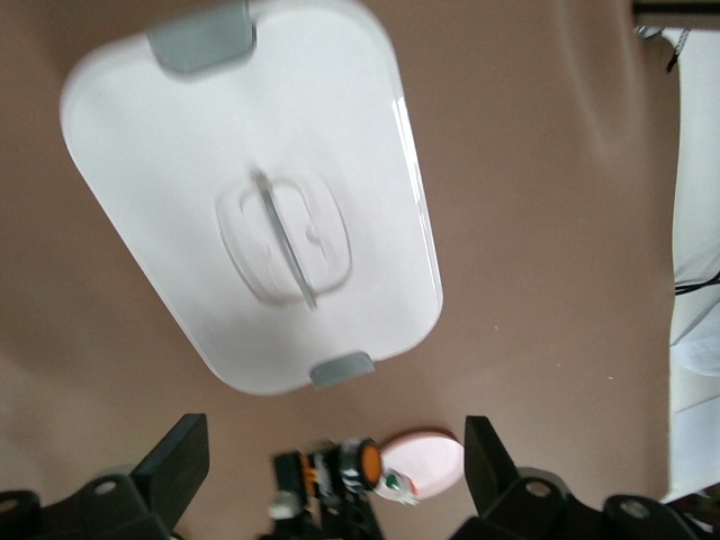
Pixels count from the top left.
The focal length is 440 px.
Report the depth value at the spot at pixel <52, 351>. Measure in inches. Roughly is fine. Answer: Roughly 21 inches.
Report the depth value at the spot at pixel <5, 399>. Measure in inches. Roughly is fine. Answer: Roughly 22 inches.
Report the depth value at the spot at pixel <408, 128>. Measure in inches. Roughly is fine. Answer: Roughly 13 inches.
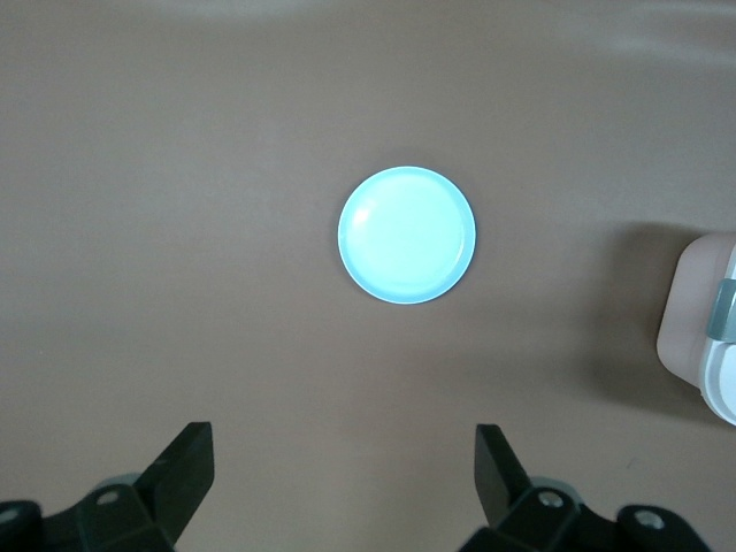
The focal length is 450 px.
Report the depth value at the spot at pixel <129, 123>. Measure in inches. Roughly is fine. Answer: Roughly 25 inches.
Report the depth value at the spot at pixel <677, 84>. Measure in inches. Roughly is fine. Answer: Roughly 23 inches.
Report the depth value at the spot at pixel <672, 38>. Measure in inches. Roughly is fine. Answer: Roughly 23 inches.
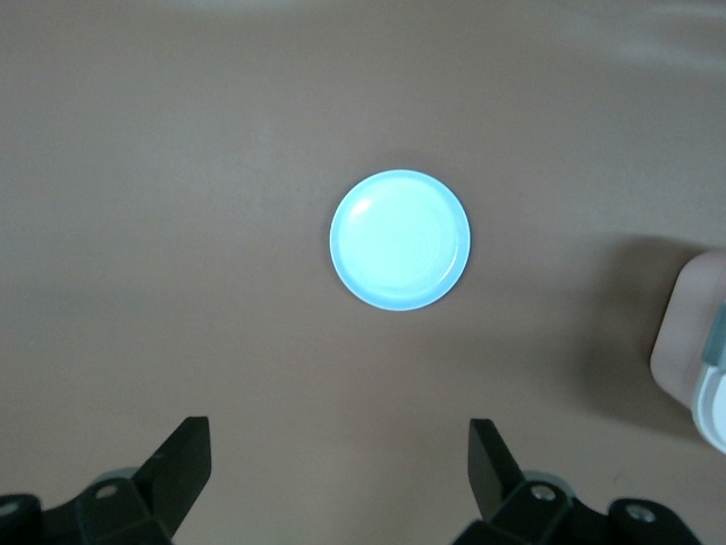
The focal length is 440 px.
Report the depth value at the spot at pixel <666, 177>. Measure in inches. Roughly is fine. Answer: Roughly 22 inches.
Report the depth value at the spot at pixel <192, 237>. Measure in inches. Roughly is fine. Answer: Roughly 25 inches.
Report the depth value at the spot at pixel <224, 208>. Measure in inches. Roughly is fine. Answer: Roughly 24 inches.
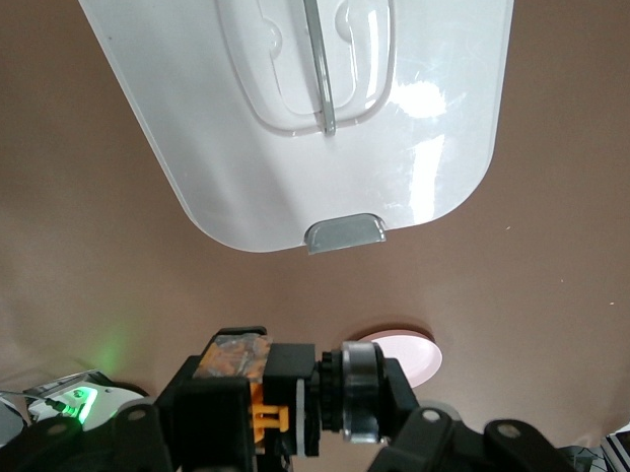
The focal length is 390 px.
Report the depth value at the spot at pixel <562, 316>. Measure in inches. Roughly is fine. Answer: Roughly 26 inches.
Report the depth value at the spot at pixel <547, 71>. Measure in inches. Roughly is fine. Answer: Roughly 16 inches.
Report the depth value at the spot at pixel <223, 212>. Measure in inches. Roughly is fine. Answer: Roughly 12 inches.
